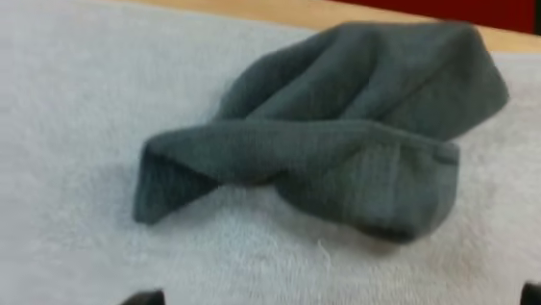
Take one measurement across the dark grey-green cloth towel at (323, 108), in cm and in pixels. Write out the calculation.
Real size ≈ 12.1 cm
Edges: (315, 215), (329, 30)
Apparent size = √((329 − 315)² + (215 − 30)²) = 186 px
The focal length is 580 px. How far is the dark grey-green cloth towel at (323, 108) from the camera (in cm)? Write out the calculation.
Depth = focal length × real size ÷ apparent size = 580 × 12.1 ÷ 186 = 37.7 cm
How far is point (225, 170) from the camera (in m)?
0.33
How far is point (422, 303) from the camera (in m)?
0.35
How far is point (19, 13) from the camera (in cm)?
41.2
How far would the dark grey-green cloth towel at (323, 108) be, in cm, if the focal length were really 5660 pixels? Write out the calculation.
Depth = focal length × real size ÷ apparent size = 5660 × 12.1 ÷ 186 = 368.2 cm
